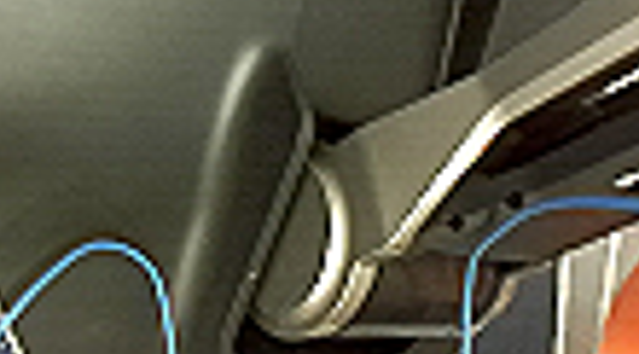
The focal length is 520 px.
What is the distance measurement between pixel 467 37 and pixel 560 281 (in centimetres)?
118.9

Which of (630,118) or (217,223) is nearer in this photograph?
(630,118)

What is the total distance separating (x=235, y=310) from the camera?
327 millimetres

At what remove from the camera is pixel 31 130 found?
255mm

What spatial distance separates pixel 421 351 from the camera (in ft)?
1.688

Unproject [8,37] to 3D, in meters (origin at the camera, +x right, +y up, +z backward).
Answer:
(-0.152, 0.069, -0.241)

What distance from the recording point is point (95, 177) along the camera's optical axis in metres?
0.280

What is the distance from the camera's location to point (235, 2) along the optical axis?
31.2 centimetres

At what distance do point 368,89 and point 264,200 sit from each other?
0.530ft

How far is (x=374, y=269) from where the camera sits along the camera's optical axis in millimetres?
299

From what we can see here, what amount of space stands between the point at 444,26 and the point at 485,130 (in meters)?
0.242

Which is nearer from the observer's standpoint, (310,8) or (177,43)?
(177,43)

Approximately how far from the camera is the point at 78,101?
26.7cm

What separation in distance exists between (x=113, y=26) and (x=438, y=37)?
0.297 m

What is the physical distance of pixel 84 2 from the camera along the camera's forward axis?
259 millimetres

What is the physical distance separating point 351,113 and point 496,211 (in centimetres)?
18.7

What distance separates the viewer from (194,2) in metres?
0.296

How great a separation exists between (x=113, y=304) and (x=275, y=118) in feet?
0.495

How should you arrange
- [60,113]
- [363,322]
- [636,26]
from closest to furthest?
1. [636,26]
2. [60,113]
3. [363,322]

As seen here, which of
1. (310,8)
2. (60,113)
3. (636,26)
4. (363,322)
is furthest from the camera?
(310,8)

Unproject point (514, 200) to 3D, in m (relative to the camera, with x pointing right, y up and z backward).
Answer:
(0.094, -0.012, -0.268)

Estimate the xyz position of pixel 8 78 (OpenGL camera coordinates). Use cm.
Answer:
(-15.5, 5.0, -24.4)

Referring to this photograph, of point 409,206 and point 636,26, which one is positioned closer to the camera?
point 636,26
